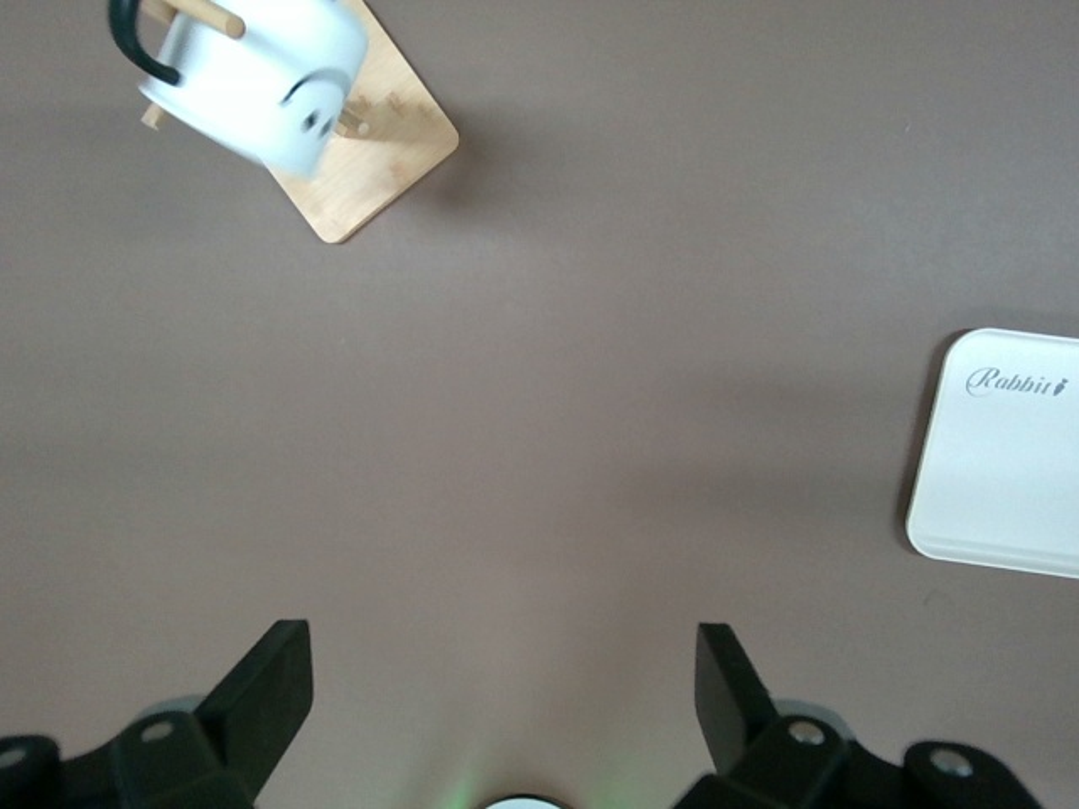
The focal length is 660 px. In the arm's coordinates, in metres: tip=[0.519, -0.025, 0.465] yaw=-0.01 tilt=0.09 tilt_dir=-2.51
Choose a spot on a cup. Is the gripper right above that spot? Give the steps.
Cup: at (252, 75)
Going straight down, the gripper lands at: (569, 406)
Offset right in the image ≈ -0.141 m
Offset up in the image ≈ 0.204 m
Image right, in the arm's axes = (cos(yaw), sin(yaw)) = (cos(-0.01), sin(-0.01)) = (1.000, -0.010)
Image up, in the arm's axes = (-sin(yaw), cos(yaw)) = (0.010, 1.000)
Move = offset right × image right + offset up × image up = -0.141 × (1.000, -0.010) + 0.204 × (0.010, 1.000) = (-0.139, 0.205) m
New position = tip + move = (0.519, -0.025) + (-0.139, 0.205) = (0.380, 0.180) m
Length of the move = √((-0.139)² + 0.205²) = 0.248 m
Lined up (within 0.02 m)? 0.248 ≥ 0.02, so no
